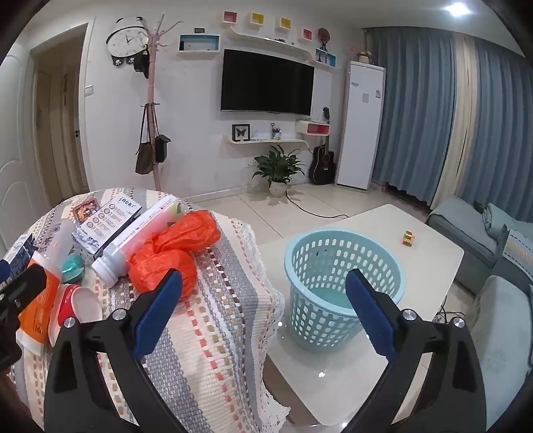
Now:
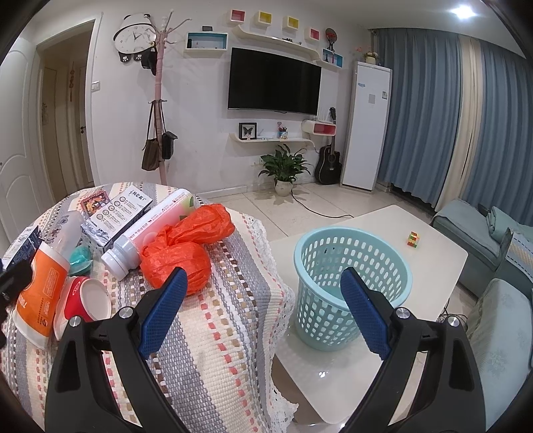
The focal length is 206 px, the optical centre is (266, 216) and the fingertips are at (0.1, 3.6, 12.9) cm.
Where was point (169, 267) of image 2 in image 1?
[155, 274]
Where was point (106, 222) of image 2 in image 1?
[96, 230]
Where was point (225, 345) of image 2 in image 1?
[210, 352]
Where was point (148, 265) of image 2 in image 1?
[136, 273]
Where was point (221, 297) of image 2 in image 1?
[207, 304]
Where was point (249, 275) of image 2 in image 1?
[236, 281]
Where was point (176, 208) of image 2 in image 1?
[163, 214]
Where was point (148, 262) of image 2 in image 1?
[136, 270]
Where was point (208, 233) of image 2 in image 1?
[193, 240]
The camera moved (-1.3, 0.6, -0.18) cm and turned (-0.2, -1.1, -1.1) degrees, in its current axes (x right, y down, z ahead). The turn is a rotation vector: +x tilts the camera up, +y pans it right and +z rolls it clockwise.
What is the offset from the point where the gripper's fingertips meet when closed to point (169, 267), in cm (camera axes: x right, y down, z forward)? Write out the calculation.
Match in image 1: (155, 274)
Lens distortion: too large to triangulate
Depth by eye ≈ 17.4 cm
Right of the camera ≈ -9.1 cm
Down from the camera ≈ 4.7 cm
From the fingertips = (right, down, depth) - fingertips = (-9.1, 4.7, 17.4) - (0.1, 3.6, 12.9) = (-9.2, 1.1, 4.5) cm
Is that point where the fingertips would close? no
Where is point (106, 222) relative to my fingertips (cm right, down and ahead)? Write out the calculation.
Match in image 1: (96, 230)
Lens distortion: too large to triangulate
Depth by eye ≈ 21.9 cm
Right of the camera ≈ -22.0 cm
Down from the camera ≈ 0.8 cm
From the fingertips = (right, down, depth) - fingertips = (-22.0, 0.8, 21.9) - (0.1, 3.6, 12.9) = (-22.1, -2.8, 9.0) cm
Is that point where the fingertips would close? no
